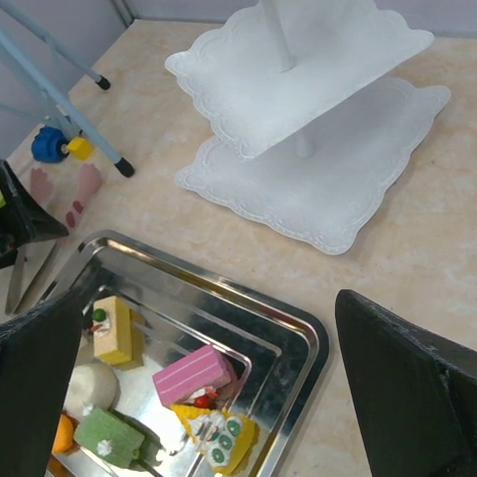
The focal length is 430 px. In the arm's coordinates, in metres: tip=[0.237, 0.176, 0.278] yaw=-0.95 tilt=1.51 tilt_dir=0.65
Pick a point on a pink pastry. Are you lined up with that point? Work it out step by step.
Pink pastry: at (203, 370)
Where the gripper would land if it went straight down: (321, 450)
Error right in the picture: about -0.094 m
Error up in the picture: about 0.068 m
Picture right, in the arm's axes = (cos(yaw), sin(yaw)) = (cos(-0.95), sin(-0.95)) = (0.582, -0.813)
Picture up, in the arm's axes = (-sin(yaw), cos(yaw)) = (0.813, 0.582)
Move = error right * picture right + error up * picture up = -0.094 * (0.582, -0.813) + 0.068 * (0.813, 0.582) = (0.001, 0.116) m
Goal = tip + move = (0.237, 0.176) + (0.001, 0.116) = (0.238, 0.292) m
Distance to move = sqrt(0.001^2 + 0.116^2) = 0.116 m
Lined up (within 0.02 m)? 0.116 >= 0.02, so no
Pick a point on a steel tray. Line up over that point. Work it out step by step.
Steel tray: at (200, 310)
Where the gripper would land if it went straight down: (321, 450)
Error right in the picture: about -0.108 m
Error up in the picture: about 0.143 m
Picture right, in the arm's axes = (cos(yaw), sin(yaw)) = (cos(-0.95), sin(-0.95)) = (0.582, -0.813)
Picture up, in the arm's axes = (-sin(yaw), cos(yaw)) = (0.813, 0.582)
Move = error right * picture right + error up * picture up = -0.108 * (0.582, -0.813) + 0.143 * (0.813, 0.582) = (0.053, 0.171) m
Goal = tip + move = (0.237, 0.176) + (0.053, 0.171) = (0.290, 0.347) m
Distance to move = sqrt(0.053^2 + 0.171^2) = 0.179 m
Lined up before the move (within 0.02 m)? 0.179 >= 0.02, so no
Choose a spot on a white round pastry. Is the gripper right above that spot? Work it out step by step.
White round pastry: at (91, 388)
Where the gripper would land if it went straight down: (321, 450)
Error right in the picture: about -0.211 m
Error up in the picture: about 0.064 m
Picture right, in the arm's axes = (cos(yaw), sin(yaw)) = (cos(-0.95), sin(-0.95)) = (0.582, -0.813)
Picture up, in the arm's axes = (-sin(yaw), cos(yaw)) = (0.813, 0.582)
Move = error right * picture right + error up * picture up = -0.211 * (0.582, -0.813) + 0.064 * (0.813, 0.582) = (-0.071, 0.209) m
Goal = tip + move = (0.237, 0.176) + (-0.071, 0.209) = (0.166, 0.385) m
Distance to move = sqrt((-0.071)^2 + 0.209^2) = 0.221 m
Lined up (within 0.02 m)? 0.221 >= 0.02, so no
